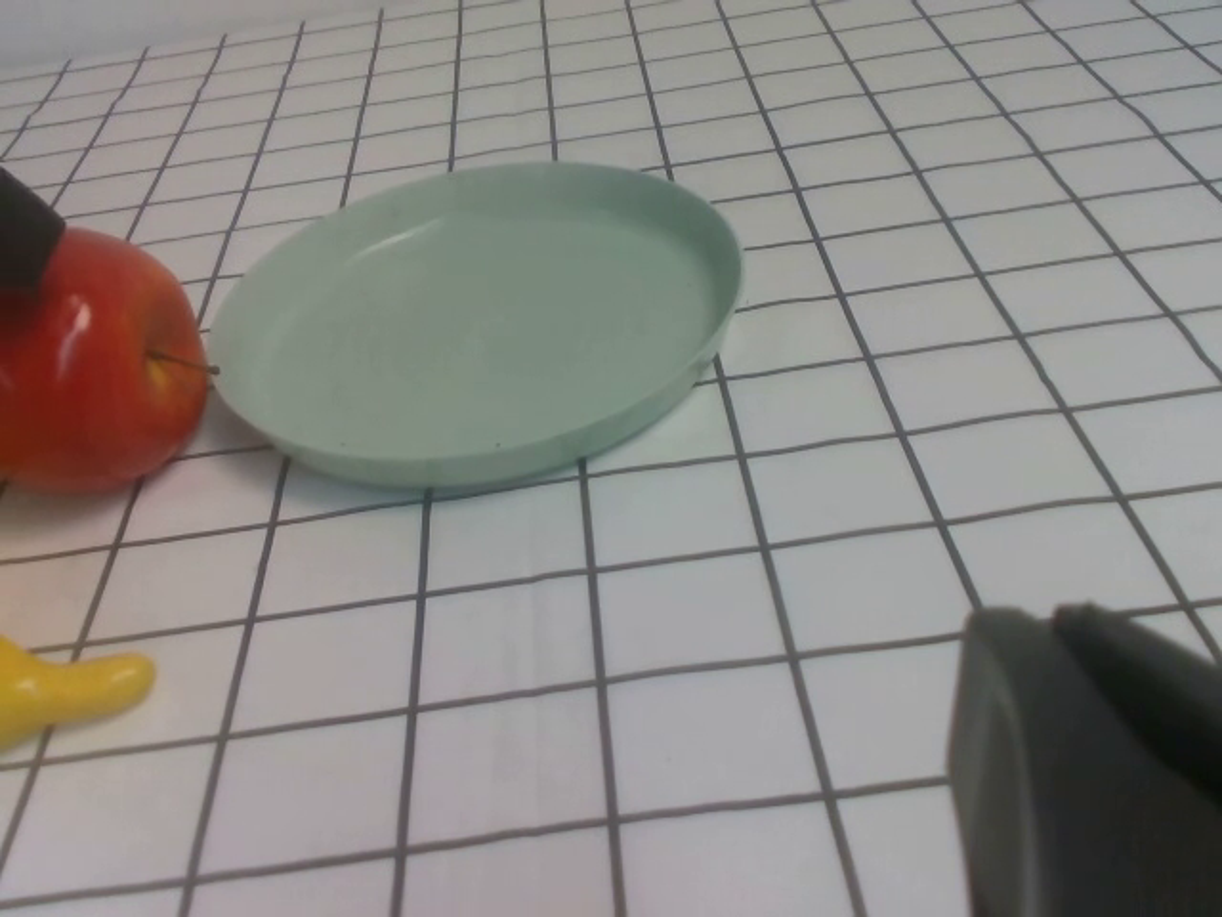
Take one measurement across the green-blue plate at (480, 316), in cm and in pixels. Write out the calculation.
True span ≈ 18.6 cm
Edge pixels: (221, 393), (742, 263)
Apparent span = √((742 − 221)² + (393 − 263)²) = 537 px
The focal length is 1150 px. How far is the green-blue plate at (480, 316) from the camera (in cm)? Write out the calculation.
Depth = focal length × true span ÷ apparent span = 1150 × 18.6 ÷ 537 = 39.8 cm
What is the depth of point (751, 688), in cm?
29.8
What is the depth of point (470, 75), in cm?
60.3
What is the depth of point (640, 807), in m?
0.277
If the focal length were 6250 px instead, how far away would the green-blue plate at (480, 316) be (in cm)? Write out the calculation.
Depth = focal length × true span ÷ apparent span = 6250 × 18.6 ÷ 537 = 216.5 cm
